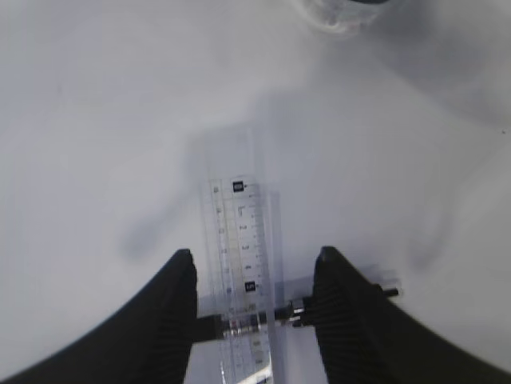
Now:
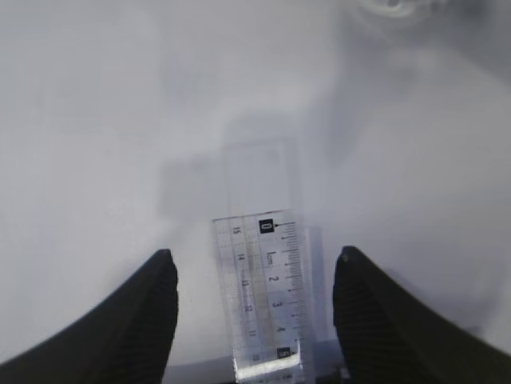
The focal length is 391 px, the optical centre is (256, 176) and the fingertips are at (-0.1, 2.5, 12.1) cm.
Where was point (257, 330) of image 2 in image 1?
[230, 268]
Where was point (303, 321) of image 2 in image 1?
[265, 260]
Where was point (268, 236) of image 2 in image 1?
[239, 194]
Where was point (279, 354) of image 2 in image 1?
[246, 287]
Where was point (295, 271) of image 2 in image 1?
[259, 221]
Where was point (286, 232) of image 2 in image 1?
[252, 191]
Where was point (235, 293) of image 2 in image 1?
[214, 239]
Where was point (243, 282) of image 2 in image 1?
[220, 230]
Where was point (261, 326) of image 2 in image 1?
[233, 264]
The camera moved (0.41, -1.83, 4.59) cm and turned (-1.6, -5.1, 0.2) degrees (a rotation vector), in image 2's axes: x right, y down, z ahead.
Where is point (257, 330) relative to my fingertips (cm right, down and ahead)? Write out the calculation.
Same point in image 1: (230, 268)
Lens distortion: small
Corrected for the turn = (230, 268) rotated by (1.6, 5.1, -0.2) degrees = (265, 256)
Parallax in y = 256 - 330 = -74 px
Pixels from centre = 256 - 176 = 80 px
Depth = (focal length * move down - pixels from centre * move ahead) / parallax = (391 * (-1.83) - 80 * 4.59) / (-74) = (-715.53 - 367.2) / (-74) = -1082.73 / (-74) = 14.6 cm
Right of the camera = (x - centre x) * depth / focal length = (257 - 256) * 14.6 / 391 = 0.0 cm
Down from the camera = (y - centre y) * depth / focal length = (330 - 176) * 14.6 / 391 = 5.8 cm
From the fingertips = (right, down, depth) - fingertips = (0.0, 5.8, 14.6) - (-0.1, 2.5, 12.1) = (0.1, 3.3, 2.5) cm
Between the fingers? no
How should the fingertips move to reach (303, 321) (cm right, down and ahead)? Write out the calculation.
Same point in image 1: (265, 260)
Lens distortion: small
Corrected for the turn = (265, 260) rotated by (1.6, 5.1, -0.2) degrees = (300, 249)
Parallax in y = 249 - 321 = -72 px
Pixels from centre = 249 - 176 = 73 px
Depth = (focal length * move down - pixels from centre * move ahead) / parallax = (391 * (-1.83) - 73 * 4.59) / (-72) = (-715.53 - 335.07) / (-72) = -1050.6 / (-72) = 14.6 cm
Right of the camera = (x - centre x) * depth / focal length = (303 - 256) * 14.6 / 391 = 1.8 cm
Down from the camera = (y - centre y) * depth / focal length = (321 - 176) * 14.6 / 391 = 5.4 cm
From the fingertips = (right, down, depth) - fingertips = (1.8, 5.4, 14.6) - (-0.1, 2.5, 12.1) = (1.9, 2.9, 2.5) cm
Between the fingers? no
